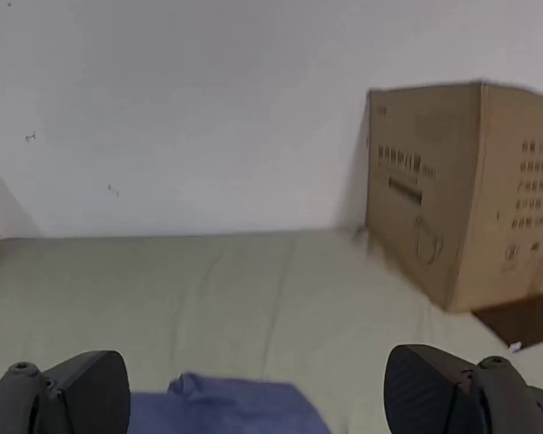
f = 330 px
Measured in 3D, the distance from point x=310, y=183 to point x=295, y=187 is 5.4 centimetres.
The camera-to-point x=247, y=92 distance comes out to 104.0 centimetres.
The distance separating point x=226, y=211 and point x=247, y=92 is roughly 41.2 centimetres.
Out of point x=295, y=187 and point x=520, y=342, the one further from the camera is point x=295, y=187.
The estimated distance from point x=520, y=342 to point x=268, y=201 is 87.3 centimetres.
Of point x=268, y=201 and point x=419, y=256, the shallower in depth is point x=419, y=256.
